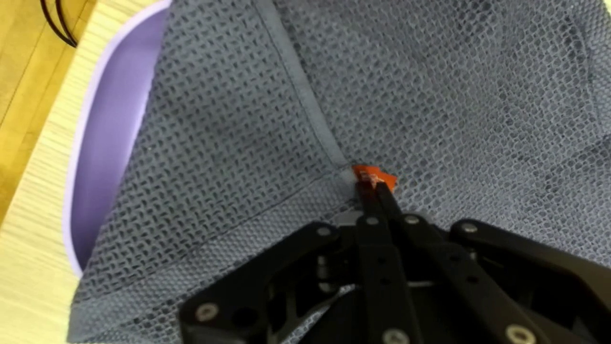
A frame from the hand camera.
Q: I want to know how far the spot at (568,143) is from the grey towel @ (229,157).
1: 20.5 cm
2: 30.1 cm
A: 1: 20.5 cm
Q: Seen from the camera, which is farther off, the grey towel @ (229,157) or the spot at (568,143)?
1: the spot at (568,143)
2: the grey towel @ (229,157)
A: 1: the spot at (568,143)
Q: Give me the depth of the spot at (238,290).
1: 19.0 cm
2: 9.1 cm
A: 2: 9.1 cm
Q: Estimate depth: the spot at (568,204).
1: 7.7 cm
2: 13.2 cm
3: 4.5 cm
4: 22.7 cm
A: 4: 22.7 cm
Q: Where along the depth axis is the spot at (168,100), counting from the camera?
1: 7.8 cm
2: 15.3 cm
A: 2: 15.3 cm
